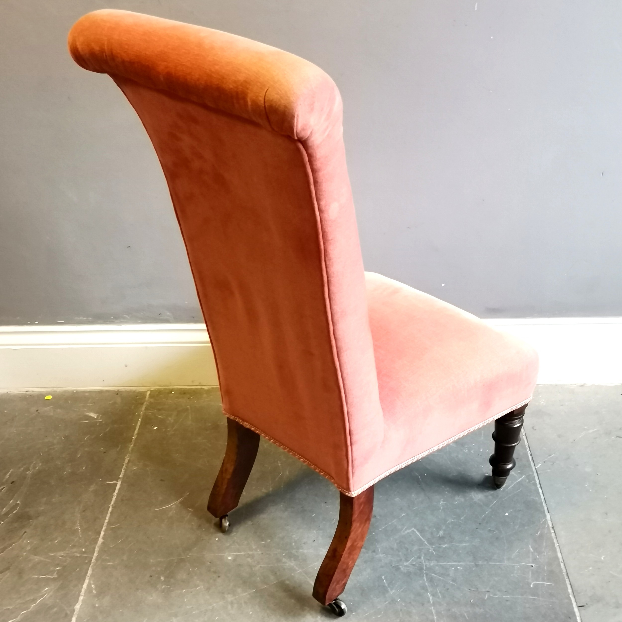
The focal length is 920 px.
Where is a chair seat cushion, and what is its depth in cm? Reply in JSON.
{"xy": [437, 373], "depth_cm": 153.9}
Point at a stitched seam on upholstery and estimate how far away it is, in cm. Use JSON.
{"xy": [330, 325], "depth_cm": 131.3}
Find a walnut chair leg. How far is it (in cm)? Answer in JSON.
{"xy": [344, 549], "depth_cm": 157.1}
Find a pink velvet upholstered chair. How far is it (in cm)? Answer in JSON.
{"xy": [300, 275], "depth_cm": 129.2}
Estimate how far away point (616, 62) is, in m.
1.819
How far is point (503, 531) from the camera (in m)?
1.781
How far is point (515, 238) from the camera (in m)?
2.010
